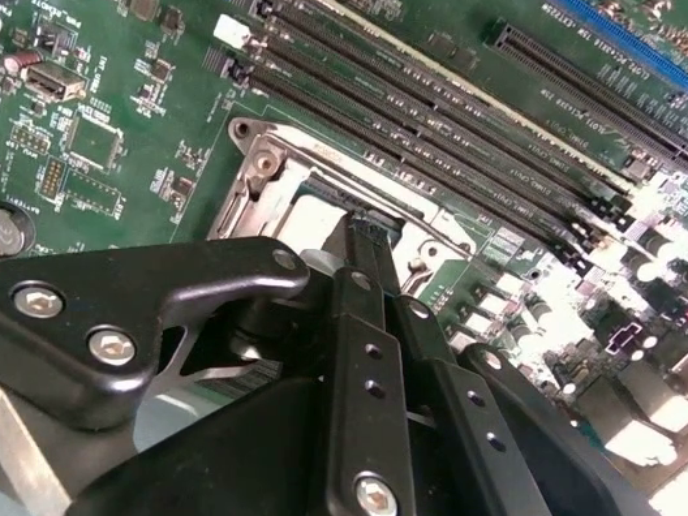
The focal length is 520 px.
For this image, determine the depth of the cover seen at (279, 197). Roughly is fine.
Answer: 184 millimeters.
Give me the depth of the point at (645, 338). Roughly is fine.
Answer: 210 millimeters.
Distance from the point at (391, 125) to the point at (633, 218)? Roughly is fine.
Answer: 88 millimeters.
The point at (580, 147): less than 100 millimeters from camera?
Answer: No.
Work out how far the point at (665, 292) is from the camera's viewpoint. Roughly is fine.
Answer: 208 millimeters.
